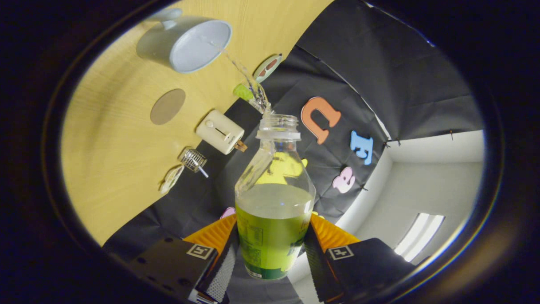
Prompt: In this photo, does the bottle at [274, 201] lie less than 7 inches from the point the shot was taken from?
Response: Yes.

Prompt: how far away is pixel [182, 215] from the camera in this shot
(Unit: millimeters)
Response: Somewhere near 743 millimeters.

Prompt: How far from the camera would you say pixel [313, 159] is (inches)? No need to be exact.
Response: Approximately 38 inches.

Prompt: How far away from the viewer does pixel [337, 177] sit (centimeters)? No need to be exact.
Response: Somewhere near 106 centimeters.

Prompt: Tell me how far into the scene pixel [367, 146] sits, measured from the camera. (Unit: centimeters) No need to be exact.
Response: Looks like 110 centimeters.

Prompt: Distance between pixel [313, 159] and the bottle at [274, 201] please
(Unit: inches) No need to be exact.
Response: Approximately 37 inches.

